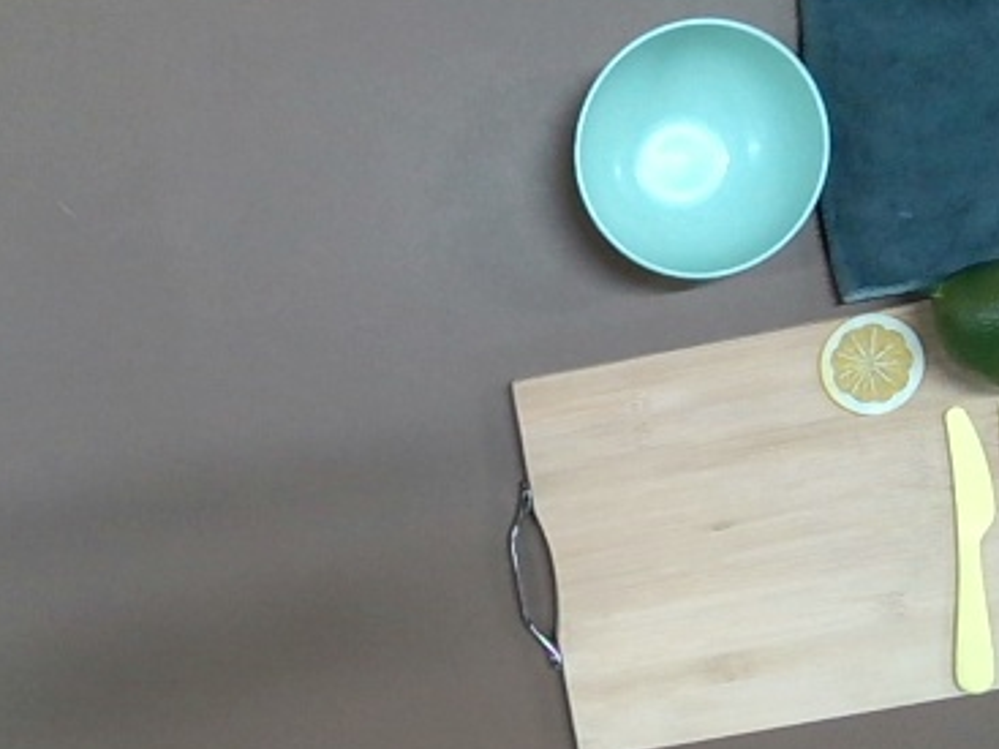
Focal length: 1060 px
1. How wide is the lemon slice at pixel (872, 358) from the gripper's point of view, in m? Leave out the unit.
0.06
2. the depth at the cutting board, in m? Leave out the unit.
0.62
